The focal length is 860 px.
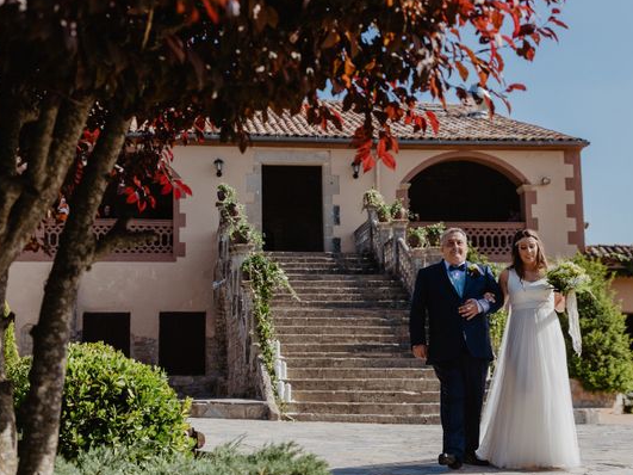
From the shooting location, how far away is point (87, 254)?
3304mm

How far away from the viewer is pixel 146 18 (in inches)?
107

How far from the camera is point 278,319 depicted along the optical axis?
47.7 feet

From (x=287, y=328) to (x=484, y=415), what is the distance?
751cm

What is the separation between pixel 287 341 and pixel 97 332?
6226 millimetres

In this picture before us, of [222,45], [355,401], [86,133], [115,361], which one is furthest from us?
[355,401]

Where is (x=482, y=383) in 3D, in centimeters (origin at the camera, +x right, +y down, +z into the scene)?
(130, 114, 670)

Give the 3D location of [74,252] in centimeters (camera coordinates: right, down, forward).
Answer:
(-93, 6, 327)

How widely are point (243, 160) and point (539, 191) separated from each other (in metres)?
6.98

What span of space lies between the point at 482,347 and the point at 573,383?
362 inches

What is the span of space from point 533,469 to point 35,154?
187 inches

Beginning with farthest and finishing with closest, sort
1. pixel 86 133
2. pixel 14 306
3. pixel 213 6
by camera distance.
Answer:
1. pixel 14 306
2. pixel 86 133
3. pixel 213 6

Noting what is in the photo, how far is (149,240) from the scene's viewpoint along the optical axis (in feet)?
11.9

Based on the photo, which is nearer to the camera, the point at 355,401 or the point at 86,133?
the point at 86,133

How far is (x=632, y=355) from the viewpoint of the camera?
617 inches

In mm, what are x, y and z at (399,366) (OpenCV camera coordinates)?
(1279, 1983, 13115)

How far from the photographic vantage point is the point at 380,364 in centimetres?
1313

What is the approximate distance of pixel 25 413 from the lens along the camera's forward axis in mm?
3140

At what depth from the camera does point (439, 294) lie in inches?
268

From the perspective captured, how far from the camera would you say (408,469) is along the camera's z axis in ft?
21.3

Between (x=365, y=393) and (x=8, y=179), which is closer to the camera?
(x=8, y=179)

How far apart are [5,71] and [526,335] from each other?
5006mm

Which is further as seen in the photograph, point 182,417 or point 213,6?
point 182,417
